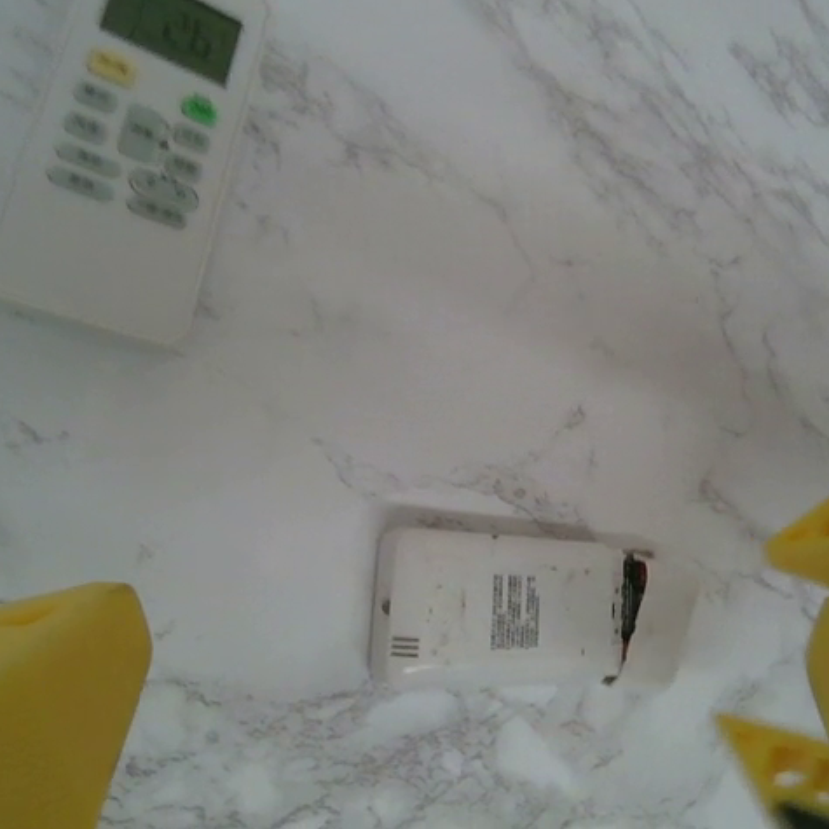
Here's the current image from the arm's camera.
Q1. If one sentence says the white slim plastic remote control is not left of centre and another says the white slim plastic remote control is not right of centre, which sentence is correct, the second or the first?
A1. The second

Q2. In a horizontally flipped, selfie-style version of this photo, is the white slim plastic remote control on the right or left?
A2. Right

